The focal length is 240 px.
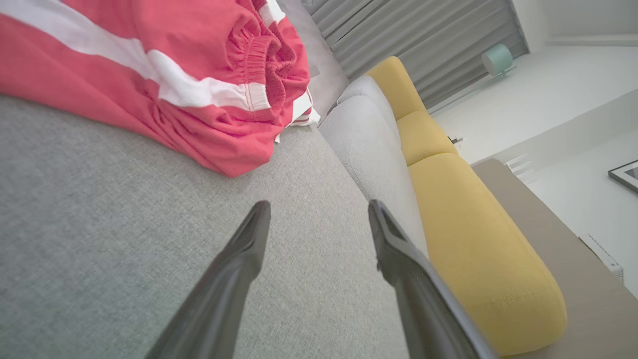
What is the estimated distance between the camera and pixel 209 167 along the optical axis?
0.578ft

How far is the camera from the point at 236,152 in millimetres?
172

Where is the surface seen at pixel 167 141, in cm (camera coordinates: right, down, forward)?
(-10.1, -3.2, 16.0)

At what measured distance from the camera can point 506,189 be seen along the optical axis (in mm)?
1434

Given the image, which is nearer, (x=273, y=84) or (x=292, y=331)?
(x=292, y=331)

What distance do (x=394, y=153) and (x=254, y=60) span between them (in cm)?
102.9

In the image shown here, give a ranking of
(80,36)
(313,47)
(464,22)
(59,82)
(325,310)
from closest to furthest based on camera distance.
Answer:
(59,82)
(80,36)
(325,310)
(313,47)
(464,22)

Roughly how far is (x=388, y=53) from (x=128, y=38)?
372.5cm

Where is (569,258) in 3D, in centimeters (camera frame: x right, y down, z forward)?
(101.4, 27.6, 93.4)

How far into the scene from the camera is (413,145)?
1921 millimetres

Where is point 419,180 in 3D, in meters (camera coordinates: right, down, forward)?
(0.612, -0.058, 1.481)

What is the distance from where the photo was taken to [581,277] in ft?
2.81

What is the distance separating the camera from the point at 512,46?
2.99 meters

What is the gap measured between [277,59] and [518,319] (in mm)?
948

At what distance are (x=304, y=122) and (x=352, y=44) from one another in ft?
11.71

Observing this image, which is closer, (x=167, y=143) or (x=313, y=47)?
(x=167, y=143)

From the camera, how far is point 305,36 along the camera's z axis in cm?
238.0

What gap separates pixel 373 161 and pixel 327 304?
59.1 cm

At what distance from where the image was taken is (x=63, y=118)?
125 millimetres

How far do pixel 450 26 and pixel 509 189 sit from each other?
8.735 ft

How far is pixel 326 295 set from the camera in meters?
0.23

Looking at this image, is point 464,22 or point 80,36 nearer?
point 80,36

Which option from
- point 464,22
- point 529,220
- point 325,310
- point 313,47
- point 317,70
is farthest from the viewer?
point 464,22
